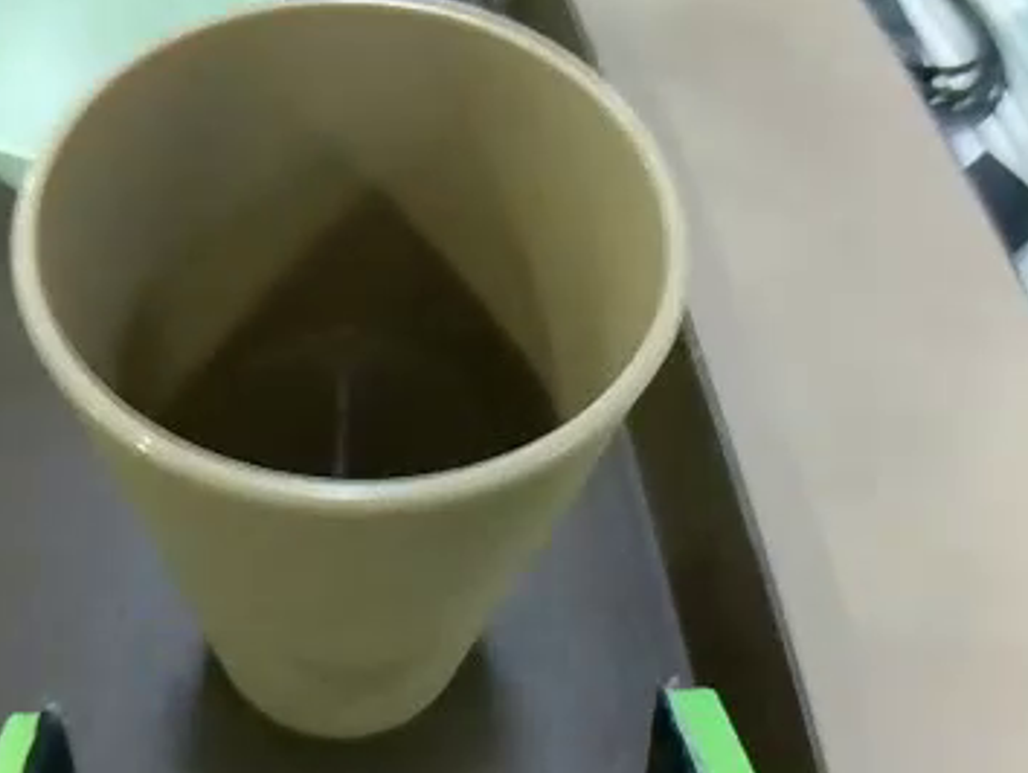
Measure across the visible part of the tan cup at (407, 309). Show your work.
Physical size ≈ 8.3 cm
Edges: (119, 480), (659, 161)
Apparent size = √((659 - 119)² + (480 - 161)²) = 627 px
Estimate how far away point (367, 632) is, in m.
0.16
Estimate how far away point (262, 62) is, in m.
0.16
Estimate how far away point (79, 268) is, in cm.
14.6
